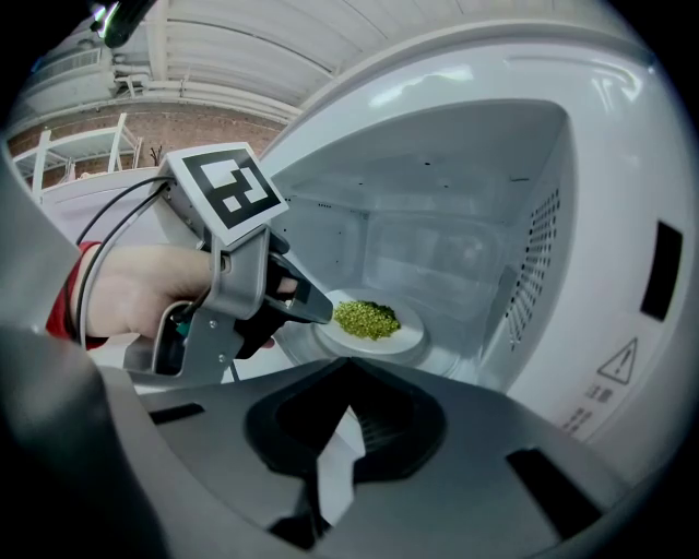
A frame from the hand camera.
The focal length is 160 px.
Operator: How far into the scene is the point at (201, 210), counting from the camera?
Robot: About 6.4 centimeters.
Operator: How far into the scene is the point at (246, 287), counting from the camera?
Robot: About 8.1 centimeters.
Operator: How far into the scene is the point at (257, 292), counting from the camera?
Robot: About 8.6 centimeters.
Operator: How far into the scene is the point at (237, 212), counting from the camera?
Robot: About 7.8 centimeters.
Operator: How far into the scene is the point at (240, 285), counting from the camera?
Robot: About 7.9 centimeters.
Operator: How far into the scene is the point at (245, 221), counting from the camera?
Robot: About 8.0 centimeters.
